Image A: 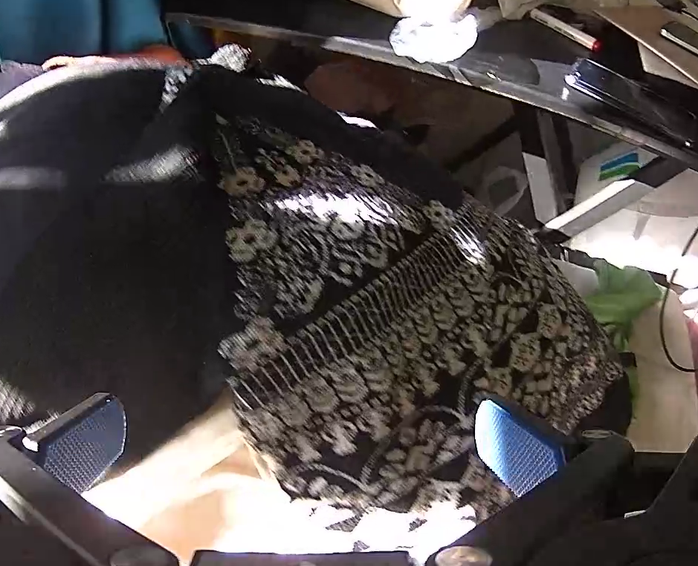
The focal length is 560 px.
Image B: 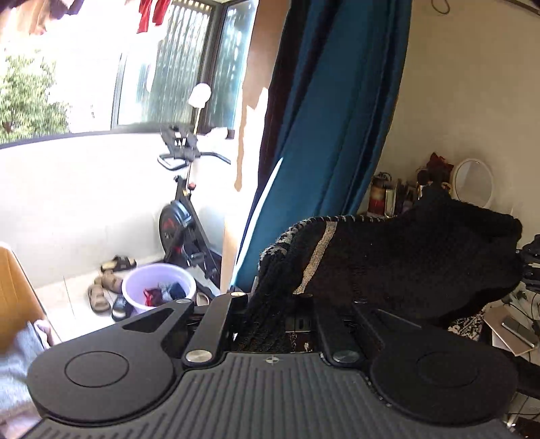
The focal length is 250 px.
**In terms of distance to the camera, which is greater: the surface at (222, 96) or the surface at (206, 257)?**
It would be the surface at (222, 96).

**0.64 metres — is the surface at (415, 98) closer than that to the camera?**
No.

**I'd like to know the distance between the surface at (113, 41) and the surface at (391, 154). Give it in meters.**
2.043 metres

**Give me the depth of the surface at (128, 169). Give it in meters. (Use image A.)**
About 0.295 metres from the camera.

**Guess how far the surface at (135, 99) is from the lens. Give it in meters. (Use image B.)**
Close to 1.585 metres.

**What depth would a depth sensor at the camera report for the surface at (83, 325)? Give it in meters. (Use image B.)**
I'd say 1.100 metres.

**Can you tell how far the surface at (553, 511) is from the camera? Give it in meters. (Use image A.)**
Roughly 0.073 metres from the viewpoint.

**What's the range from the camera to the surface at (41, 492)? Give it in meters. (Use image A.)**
Estimated at 0.070 metres.

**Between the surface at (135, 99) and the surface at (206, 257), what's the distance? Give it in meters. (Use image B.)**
About 1.362 metres, straight-line.

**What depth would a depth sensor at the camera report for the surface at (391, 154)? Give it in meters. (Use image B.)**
1.021 metres.

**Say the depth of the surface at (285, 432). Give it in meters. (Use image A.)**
It's 0.305 metres away.

